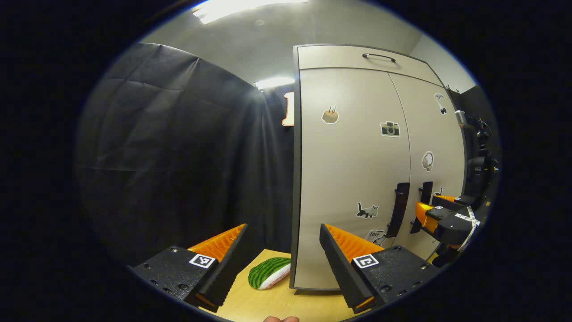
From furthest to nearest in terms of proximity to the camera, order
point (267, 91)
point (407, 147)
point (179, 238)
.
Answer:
point (267, 91), point (179, 238), point (407, 147)

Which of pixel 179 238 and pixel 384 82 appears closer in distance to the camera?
pixel 384 82

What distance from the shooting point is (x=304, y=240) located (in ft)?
1.037

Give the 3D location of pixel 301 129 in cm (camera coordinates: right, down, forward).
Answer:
(3.7, -8.8, 31.6)

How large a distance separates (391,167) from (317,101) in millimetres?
241

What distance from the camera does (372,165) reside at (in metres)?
0.265

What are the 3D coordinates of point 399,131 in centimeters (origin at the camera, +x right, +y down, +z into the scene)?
(25.9, -8.1, 23.9)

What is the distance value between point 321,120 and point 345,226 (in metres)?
0.284

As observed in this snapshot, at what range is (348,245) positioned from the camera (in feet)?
0.307

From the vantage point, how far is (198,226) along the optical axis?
1.838 ft

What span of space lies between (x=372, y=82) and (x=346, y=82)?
7.2 cm

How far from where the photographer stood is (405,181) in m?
0.234

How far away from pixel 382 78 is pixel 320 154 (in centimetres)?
29.5

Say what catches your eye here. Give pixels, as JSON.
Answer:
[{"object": "wooden table", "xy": [268, 304]}, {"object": "drawer handle", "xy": [379, 56]}]

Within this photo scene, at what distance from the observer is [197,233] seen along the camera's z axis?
1.781 feet

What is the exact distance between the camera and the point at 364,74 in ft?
0.847

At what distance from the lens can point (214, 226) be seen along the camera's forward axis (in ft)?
2.142

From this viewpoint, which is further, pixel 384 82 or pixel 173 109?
pixel 173 109
